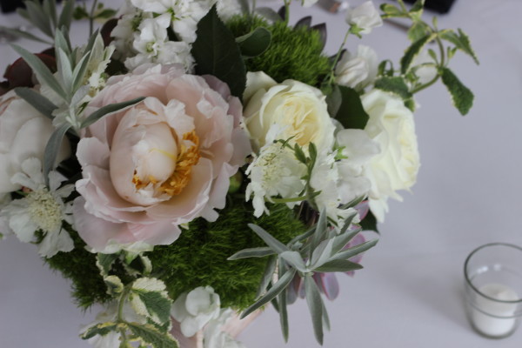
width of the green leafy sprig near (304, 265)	3.7 in
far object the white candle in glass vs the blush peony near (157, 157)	The white candle in glass
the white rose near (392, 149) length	3.4 in
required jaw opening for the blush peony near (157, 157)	4.6 in
